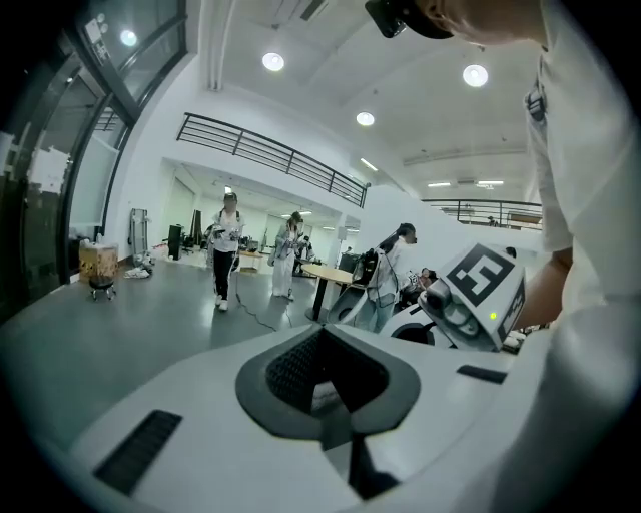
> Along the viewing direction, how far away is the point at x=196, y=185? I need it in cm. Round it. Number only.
517
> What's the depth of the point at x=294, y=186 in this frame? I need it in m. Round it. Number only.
4.09
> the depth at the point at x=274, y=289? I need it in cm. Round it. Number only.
293
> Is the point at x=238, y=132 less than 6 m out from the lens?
Yes.
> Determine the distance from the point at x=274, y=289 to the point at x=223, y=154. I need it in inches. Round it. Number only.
138
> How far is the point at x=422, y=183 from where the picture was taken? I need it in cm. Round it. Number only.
734
